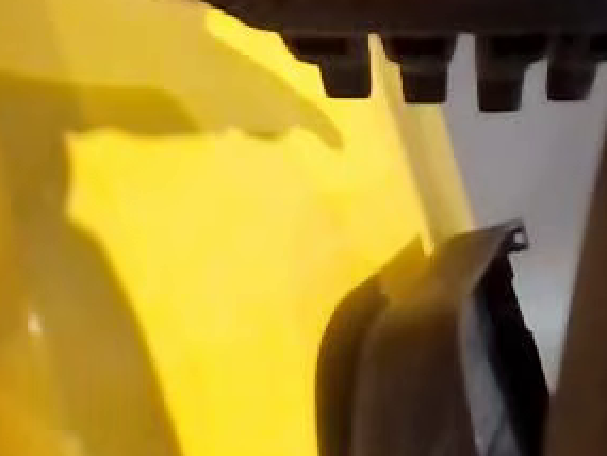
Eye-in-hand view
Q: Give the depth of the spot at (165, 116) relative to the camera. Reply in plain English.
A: 14.0 centimetres.
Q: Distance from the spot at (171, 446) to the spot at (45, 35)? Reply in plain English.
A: They're about 7.4 centimetres apart.
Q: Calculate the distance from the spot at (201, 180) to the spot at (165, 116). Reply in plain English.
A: Somewhere around 1.6 centimetres.
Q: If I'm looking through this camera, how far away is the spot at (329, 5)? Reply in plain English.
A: 6.4 centimetres or so.
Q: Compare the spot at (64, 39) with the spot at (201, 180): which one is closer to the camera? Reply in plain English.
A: It's the spot at (64, 39).
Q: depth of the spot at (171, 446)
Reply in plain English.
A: 12.7 centimetres or so.
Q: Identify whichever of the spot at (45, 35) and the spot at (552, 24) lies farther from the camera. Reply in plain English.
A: The spot at (45, 35), I'd say.
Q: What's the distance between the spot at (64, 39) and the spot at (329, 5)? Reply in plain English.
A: Approximately 6.9 centimetres.
